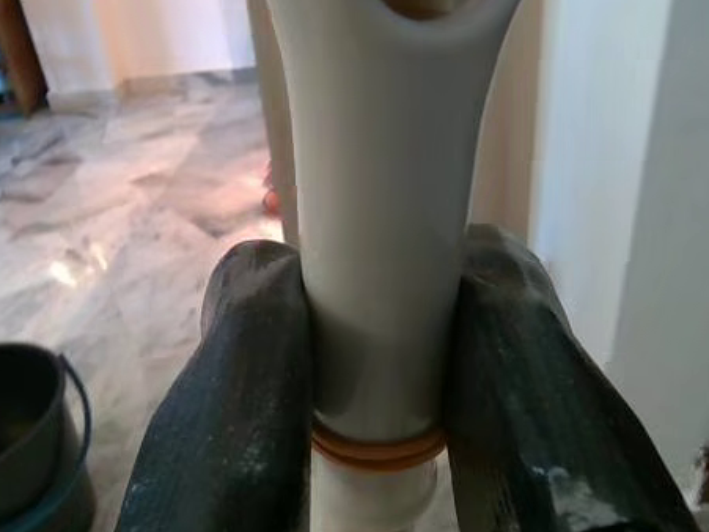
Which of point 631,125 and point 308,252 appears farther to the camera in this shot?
point 631,125

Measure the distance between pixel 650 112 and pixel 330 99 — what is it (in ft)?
2.004

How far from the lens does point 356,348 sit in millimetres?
80

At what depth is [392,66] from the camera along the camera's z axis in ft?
0.200

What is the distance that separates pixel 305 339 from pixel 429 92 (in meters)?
0.031

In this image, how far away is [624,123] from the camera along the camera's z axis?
2.181 ft

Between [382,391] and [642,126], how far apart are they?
614 millimetres

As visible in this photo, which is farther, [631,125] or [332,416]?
[631,125]

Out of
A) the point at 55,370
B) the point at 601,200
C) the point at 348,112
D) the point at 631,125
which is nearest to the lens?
the point at 348,112

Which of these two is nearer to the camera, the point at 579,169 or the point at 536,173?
the point at 579,169

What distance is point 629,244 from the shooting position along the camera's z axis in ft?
2.201

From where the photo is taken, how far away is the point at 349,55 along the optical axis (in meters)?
0.061

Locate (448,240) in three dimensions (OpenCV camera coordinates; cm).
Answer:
(1.1, -0.3, 7.8)

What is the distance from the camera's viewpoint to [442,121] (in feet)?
0.220

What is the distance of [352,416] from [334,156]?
0.037 meters

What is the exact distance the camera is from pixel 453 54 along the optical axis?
63mm

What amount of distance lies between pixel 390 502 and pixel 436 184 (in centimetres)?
5.5

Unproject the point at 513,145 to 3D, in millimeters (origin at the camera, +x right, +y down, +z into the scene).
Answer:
(256, -195, 1044)

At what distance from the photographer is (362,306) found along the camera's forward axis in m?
0.077

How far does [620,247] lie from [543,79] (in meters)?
0.370

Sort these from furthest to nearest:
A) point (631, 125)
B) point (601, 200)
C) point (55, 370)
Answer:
1. point (55, 370)
2. point (601, 200)
3. point (631, 125)

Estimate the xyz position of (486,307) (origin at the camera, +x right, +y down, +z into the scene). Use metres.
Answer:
(0.016, 0.005, 0.080)

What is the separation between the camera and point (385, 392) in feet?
0.276
